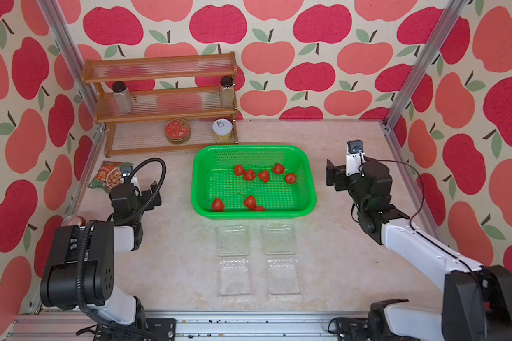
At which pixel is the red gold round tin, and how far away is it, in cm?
(177, 131), 113.8 cm
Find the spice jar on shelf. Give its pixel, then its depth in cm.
(227, 87), 100.2 cm
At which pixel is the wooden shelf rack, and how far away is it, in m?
(145, 105), 1.168 m
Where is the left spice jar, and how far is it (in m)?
(120, 89), 0.983 m
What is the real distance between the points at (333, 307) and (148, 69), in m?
0.95
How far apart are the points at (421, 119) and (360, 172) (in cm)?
56.6
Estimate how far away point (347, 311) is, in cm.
80.6
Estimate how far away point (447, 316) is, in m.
0.45
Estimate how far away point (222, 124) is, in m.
1.13
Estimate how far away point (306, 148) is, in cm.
114.7
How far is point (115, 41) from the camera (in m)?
1.00
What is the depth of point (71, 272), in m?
0.46
